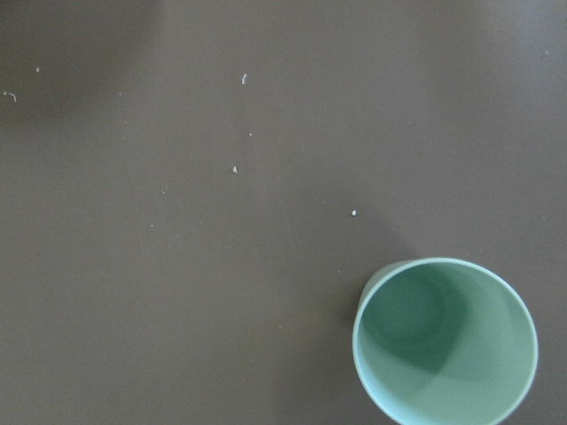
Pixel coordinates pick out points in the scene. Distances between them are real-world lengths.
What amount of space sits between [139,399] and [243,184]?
0.158 metres

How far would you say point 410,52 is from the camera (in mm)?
258

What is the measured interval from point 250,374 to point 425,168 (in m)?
0.171

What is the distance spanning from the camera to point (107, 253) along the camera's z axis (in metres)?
0.275

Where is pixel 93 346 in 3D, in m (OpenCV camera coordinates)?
(-0.127, 0.088, 0.275)

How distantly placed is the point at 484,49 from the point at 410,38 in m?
0.045

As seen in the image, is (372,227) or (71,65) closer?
(372,227)

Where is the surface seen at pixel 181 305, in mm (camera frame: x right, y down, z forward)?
(-67, 59, 270)

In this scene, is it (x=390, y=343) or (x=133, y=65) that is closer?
(x=390, y=343)

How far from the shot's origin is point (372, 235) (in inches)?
10.16

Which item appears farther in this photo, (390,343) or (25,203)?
(25,203)

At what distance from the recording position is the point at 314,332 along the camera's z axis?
26.1 cm

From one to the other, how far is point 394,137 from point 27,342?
0.280m

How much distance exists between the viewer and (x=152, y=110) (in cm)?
27.4

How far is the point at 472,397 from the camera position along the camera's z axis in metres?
0.199

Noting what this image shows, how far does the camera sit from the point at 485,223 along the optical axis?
0.252 meters

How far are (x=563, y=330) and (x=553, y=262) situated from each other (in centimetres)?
4.1

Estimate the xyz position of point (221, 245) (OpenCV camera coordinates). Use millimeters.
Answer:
(-41, 20, 268)

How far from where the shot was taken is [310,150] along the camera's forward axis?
263 mm

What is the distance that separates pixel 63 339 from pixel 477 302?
0.261 metres

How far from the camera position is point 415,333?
25.3 centimetres
